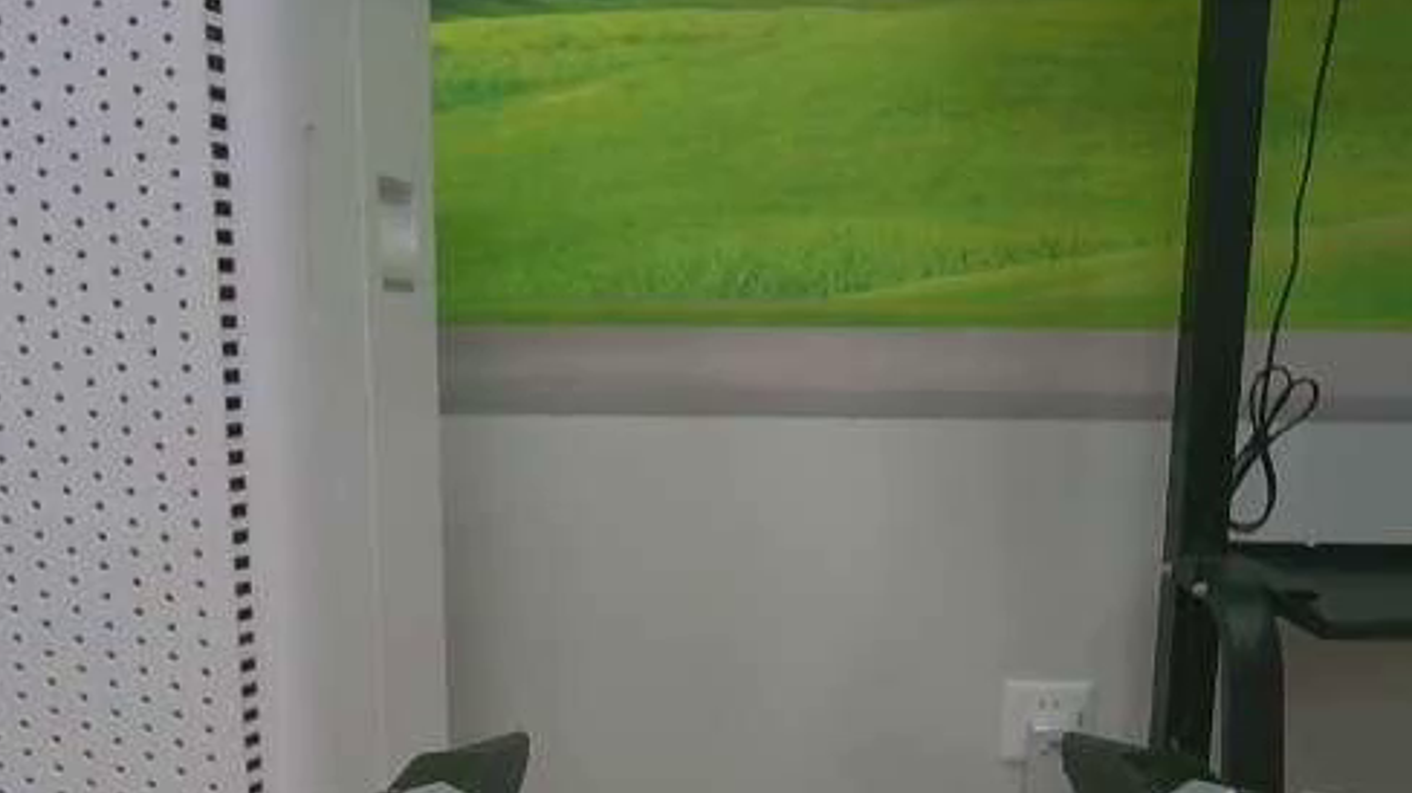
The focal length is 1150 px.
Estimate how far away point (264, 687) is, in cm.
60.8
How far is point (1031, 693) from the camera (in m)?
1.10
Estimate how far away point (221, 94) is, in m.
0.56
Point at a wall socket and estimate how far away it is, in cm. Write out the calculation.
Pixel: (1060, 701)
Endpoints: (1002, 720), (1086, 720)
Size in pixels = 1086 - 1002 = 84 px
Real size ≈ 7.9 cm
Distance = focal length * real size / size in pixels = 1150 * 7.9 / 84 = 108.2 cm
